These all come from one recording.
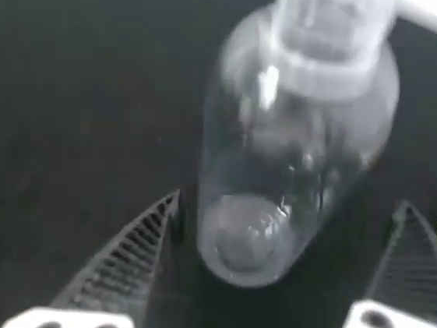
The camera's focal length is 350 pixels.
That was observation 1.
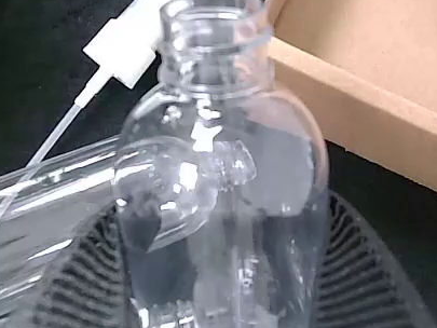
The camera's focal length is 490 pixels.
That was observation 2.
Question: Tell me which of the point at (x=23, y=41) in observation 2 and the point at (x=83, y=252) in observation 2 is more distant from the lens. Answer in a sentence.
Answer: Comparing the point at (x=83, y=252) in observation 2 and the point at (x=23, y=41) in observation 2, the more distant object is the point at (x=23, y=41) in observation 2.

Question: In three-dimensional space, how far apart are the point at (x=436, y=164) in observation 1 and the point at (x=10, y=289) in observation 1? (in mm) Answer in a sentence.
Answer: Taking depth into account, the point at (x=436, y=164) in observation 1 and the point at (x=10, y=289) in observation 1 are 181 millimeters apart.

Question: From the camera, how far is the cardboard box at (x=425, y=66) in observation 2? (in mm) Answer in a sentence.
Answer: The cardboard box at (x=425, y=66) in observation 2 appears at a camera distance of 203 millimeters.

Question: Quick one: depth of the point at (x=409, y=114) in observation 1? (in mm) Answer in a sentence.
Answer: Relative to the camera, the point at (x=409, y=114) in observation 1 sits at a depth of 180 millimeters.

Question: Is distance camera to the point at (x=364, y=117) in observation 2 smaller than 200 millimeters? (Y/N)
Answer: Y

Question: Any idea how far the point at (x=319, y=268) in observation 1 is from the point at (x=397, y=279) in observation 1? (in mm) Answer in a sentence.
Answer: A string stretched from the point at (x=319, y=268) in observation 1 to the point at (x=397, y=279) in observation 1 would measure 49 millimeters.

